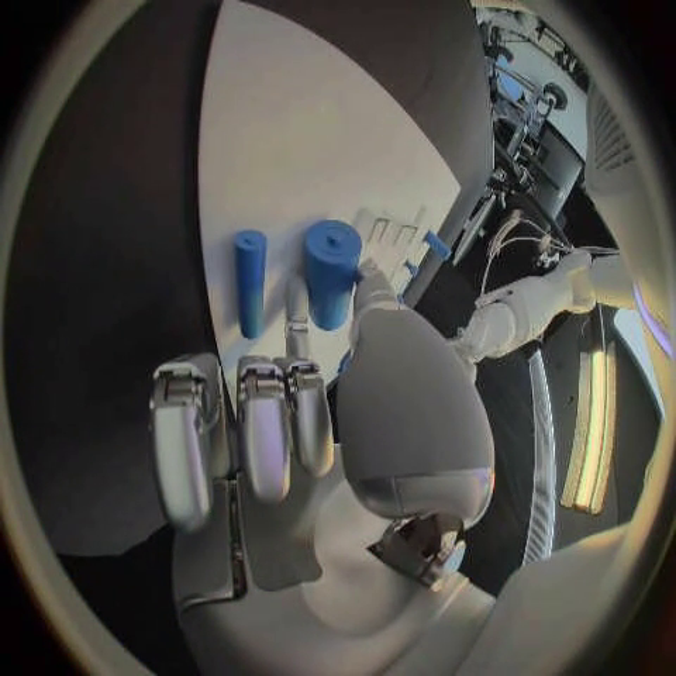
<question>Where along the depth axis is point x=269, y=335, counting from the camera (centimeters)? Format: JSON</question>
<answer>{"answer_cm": 14.7}</answer>
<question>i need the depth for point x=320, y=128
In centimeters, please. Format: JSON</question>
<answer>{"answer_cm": 6.9}</answer>
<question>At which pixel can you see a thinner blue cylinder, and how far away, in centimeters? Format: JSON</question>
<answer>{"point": [249, 282], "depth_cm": 8.1}</answer>
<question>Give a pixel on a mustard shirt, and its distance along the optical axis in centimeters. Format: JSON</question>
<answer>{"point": null, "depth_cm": null}</answer>
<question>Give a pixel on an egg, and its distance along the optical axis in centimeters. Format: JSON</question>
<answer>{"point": null, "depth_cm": null}</answer>
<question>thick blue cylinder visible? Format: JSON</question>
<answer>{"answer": true}</answer>
